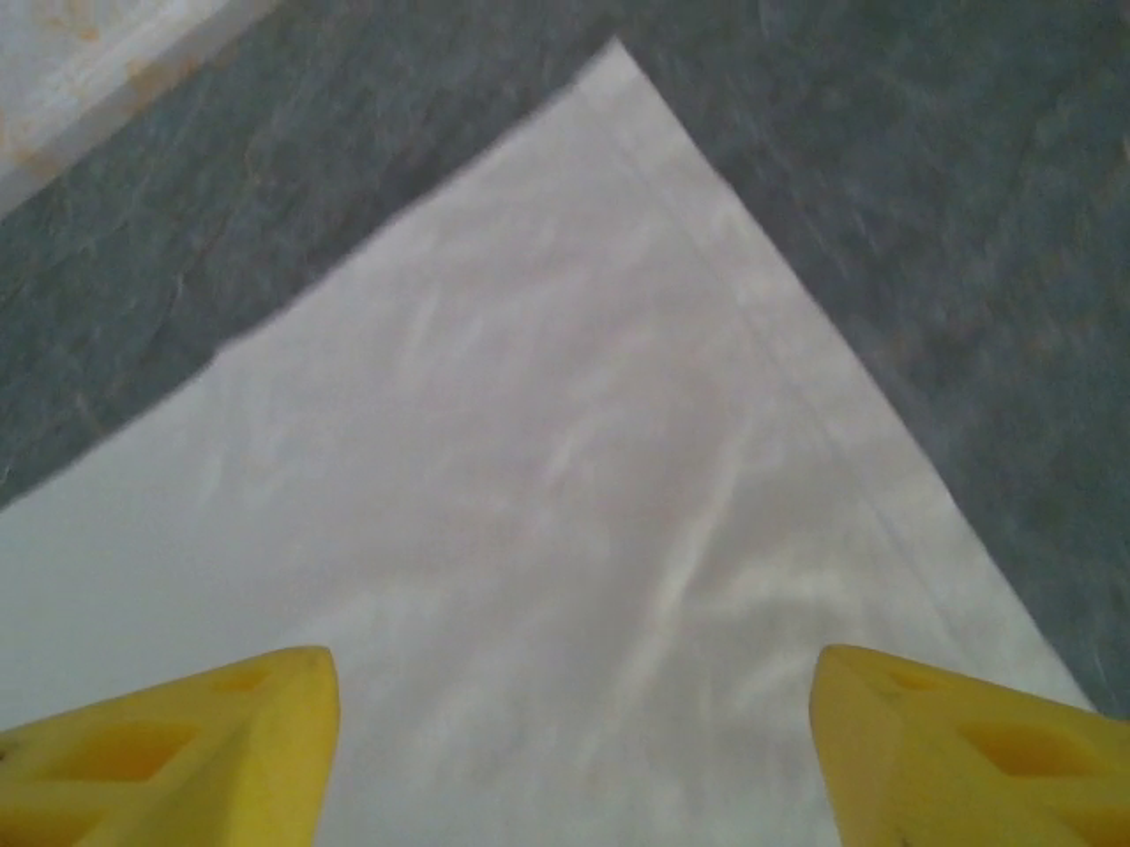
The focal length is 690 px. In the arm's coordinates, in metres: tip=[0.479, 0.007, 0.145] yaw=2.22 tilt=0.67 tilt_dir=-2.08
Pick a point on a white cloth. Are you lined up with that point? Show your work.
White cloth: pixel (558, 463)
Going straight down, the gripper lands at: (698, 592)
Offset right in the picture ≈ -0.045 m
Offset up in the picture ≈ 0.042 m
Picture right, in the arm's axes = (cos(yaw), sin(yaw)) = (cos(2.22), sin(2.22)) = (-0.605, 0.797)
Picture up, in the arm's axes = (-sin(yaw), cos(yaw)) = (-0.797, -0.605)
Move = offset right * picture right + offset up * picture up = -0.045 * (-0.605, 0.797) + 0.042 * (-0.797, -0.605) = (-0.006, -0.061) m
Goal = tip + move = (0.479, 0.007) + (-0.006, -0.061) = (0.473, -0.054) m
Length of the move = sqrt((-0.006)^2 + (-0.061)^2) = 0.061 m
Lined up (within 0.02 m)? 0.061 >= 0.02, so no
